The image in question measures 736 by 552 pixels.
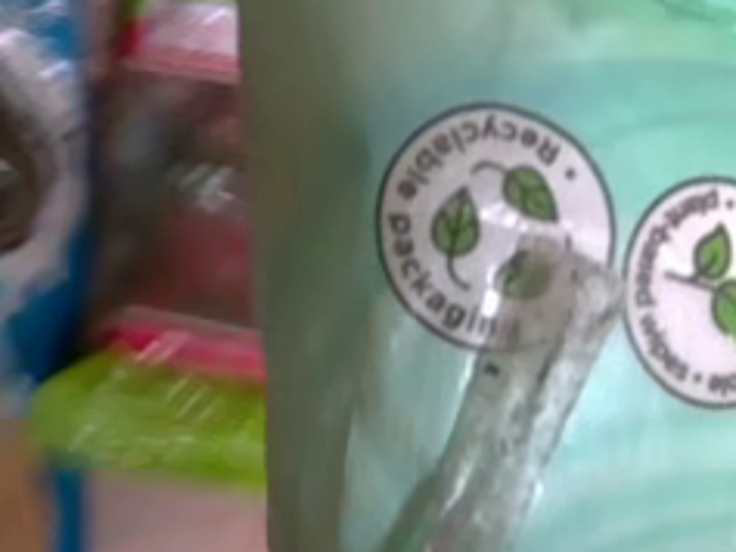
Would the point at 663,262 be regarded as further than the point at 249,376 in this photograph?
No

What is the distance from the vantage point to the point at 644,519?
6.7cm

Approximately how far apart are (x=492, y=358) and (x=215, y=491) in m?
0.222

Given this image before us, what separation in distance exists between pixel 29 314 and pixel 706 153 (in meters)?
0.177

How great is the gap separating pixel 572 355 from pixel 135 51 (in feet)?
0.638

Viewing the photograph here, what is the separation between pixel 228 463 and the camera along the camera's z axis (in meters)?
0.234

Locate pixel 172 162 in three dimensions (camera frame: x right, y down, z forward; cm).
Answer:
(-4.4, -2.6, 23.9)

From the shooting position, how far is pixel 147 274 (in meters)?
0.232

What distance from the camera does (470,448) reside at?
0.218 ft

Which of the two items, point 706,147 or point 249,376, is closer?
point 706,147

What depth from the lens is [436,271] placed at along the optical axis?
67 mm

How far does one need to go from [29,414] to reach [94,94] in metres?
0.075

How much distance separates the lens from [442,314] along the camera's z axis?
67 millimetres

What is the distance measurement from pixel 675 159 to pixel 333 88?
0.95 inches

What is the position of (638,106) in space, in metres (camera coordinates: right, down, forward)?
(0.019, -0.012, 0.069)

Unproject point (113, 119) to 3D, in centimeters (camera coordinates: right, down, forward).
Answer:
(-5.7, -3.5, 24.0)

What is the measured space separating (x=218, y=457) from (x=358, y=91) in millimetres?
174

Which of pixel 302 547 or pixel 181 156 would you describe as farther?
pixel 181 156

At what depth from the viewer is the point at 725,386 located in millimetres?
67

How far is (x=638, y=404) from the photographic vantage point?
66 mm

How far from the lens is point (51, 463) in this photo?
0.749ft
